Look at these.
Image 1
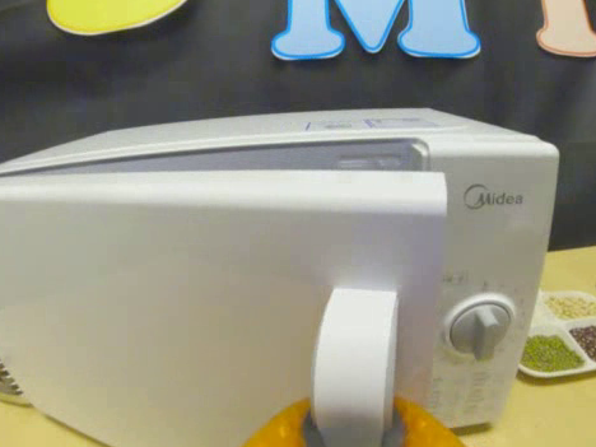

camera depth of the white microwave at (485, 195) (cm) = 19.5
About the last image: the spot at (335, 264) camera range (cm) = 12.4
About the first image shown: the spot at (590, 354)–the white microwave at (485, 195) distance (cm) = 31.4
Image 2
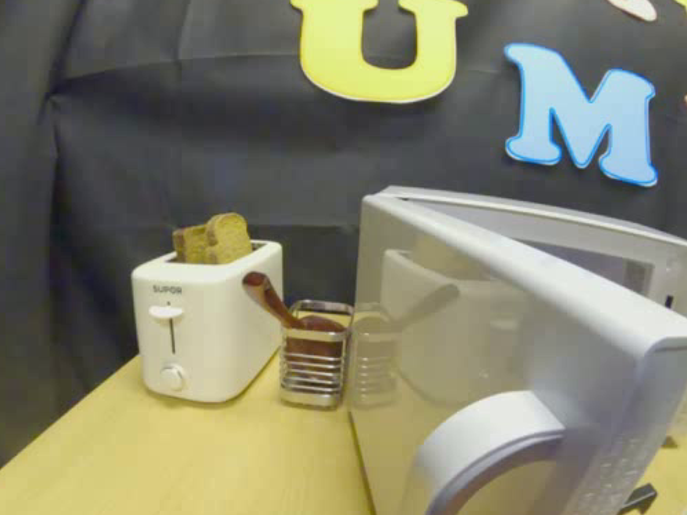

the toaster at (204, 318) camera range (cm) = 44.2
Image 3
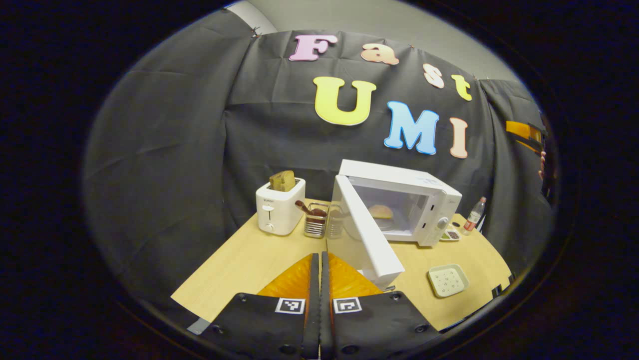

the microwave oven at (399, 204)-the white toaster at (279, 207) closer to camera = white toaster
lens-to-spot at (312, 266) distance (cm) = 11.3
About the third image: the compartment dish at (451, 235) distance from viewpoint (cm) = 54.0
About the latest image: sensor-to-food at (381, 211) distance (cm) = 64.8
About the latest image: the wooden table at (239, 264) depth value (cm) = 35.7
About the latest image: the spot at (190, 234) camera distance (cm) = 57.8
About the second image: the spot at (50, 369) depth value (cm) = 75.1
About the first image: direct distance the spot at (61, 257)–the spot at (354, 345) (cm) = 12.8
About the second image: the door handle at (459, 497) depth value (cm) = 9.5
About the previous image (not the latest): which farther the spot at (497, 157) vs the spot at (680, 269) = spot at (497, 157)
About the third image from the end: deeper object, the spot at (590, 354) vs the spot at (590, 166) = spot at (590, 166)
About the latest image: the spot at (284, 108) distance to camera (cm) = 75.1
